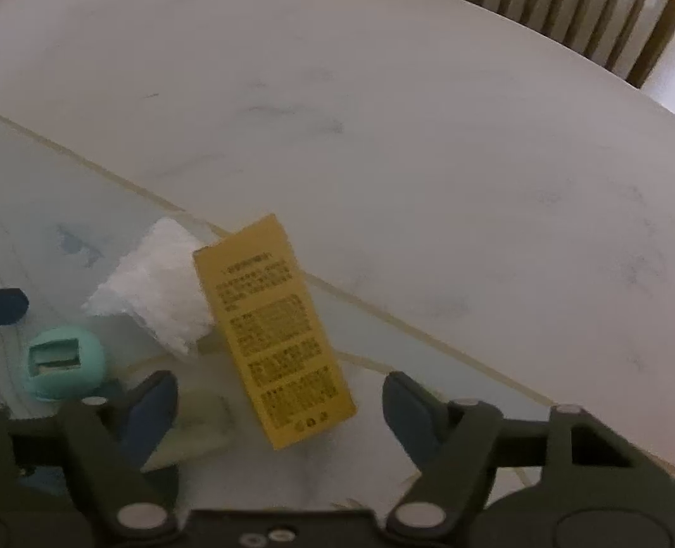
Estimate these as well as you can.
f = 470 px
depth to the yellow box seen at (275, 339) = 5.7 in
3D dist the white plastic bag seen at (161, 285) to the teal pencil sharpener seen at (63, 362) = 2.0 in
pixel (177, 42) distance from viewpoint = 11.4 in
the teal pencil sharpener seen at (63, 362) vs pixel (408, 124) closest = the teal pencil sharpener seen at (63, 362)
